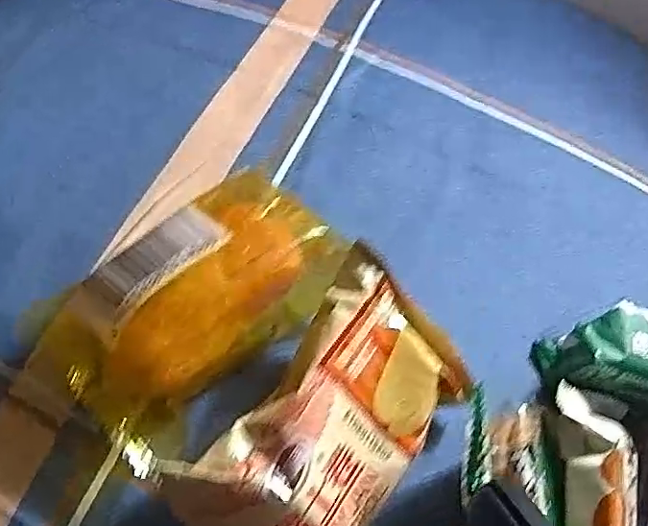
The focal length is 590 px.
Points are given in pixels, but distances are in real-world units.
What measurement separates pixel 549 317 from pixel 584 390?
0.040 m

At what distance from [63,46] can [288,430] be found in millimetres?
235

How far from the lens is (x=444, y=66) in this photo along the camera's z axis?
11.97 inches

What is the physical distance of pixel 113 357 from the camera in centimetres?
16.0

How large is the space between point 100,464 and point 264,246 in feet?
0.294

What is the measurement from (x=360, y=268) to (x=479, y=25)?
222 mm

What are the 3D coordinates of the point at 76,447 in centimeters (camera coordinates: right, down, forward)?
(-8.1, 6.1, 17.6)

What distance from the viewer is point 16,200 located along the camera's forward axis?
0.728 ft

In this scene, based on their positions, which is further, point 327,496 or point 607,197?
point 607,197

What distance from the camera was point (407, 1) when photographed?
333 millimetres

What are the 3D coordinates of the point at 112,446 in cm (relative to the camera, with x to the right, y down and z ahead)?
(-6.9, 6.1, 17.9)

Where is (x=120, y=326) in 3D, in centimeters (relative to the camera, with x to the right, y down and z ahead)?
(-5.7, 1.8, 15.8)

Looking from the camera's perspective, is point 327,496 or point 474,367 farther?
point 474,367

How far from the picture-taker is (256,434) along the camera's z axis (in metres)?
0.157

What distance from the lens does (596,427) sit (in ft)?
0.561

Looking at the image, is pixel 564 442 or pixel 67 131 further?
pixel 67 131

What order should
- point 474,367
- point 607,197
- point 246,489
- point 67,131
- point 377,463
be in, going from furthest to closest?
1. point 607,197
2. point 67,131
3. point 474,367
4. point 377,463
5. point 246,489

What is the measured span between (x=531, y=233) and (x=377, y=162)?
0.248 feet

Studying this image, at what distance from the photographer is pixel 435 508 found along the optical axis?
7.39 inches

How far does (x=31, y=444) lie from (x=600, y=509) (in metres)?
0.186

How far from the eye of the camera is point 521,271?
0.243m

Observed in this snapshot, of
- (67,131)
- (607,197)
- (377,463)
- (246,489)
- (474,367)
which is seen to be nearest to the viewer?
(246,489)

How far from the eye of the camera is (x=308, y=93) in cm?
27.6
